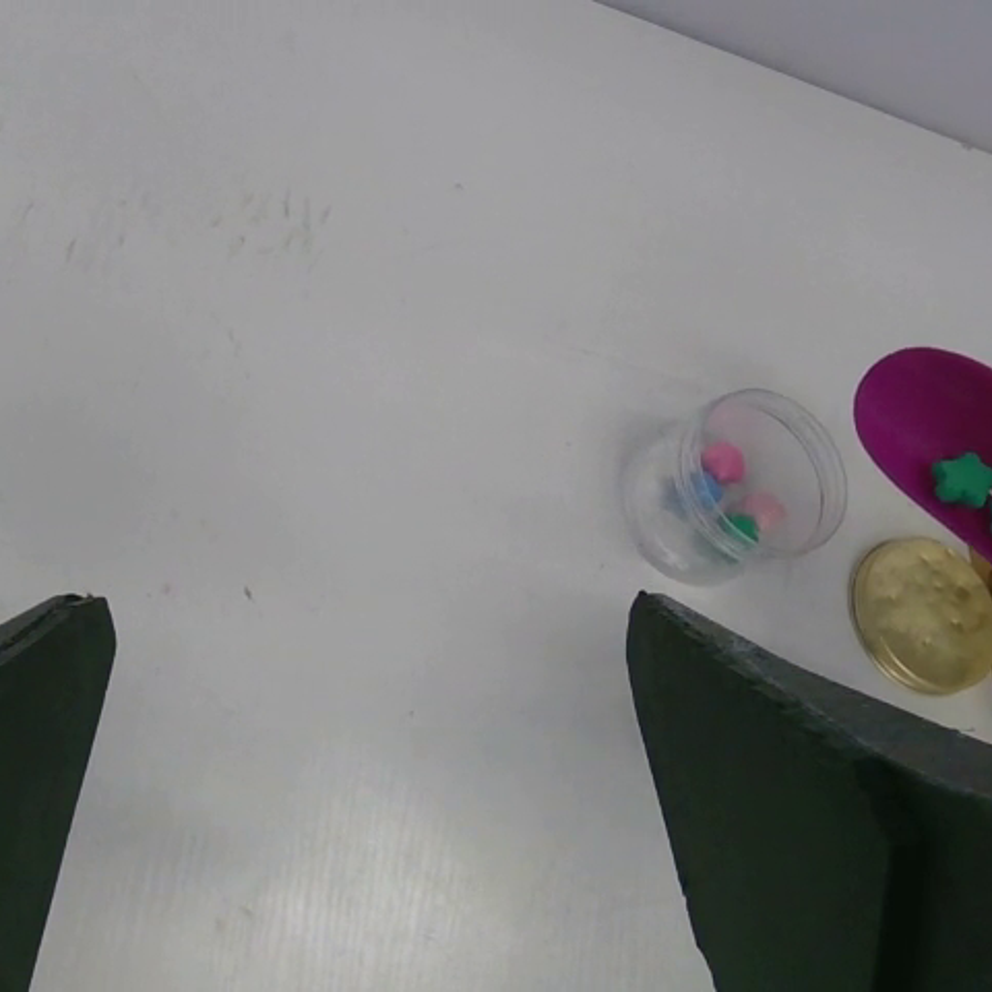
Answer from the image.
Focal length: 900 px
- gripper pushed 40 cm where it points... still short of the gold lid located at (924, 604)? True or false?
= false
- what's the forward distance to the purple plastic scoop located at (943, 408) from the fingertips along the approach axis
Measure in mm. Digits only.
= 185
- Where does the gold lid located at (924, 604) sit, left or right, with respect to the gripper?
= right
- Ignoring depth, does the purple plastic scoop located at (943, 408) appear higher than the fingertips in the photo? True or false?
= true
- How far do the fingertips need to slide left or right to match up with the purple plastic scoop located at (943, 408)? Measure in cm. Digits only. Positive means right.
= +23.4
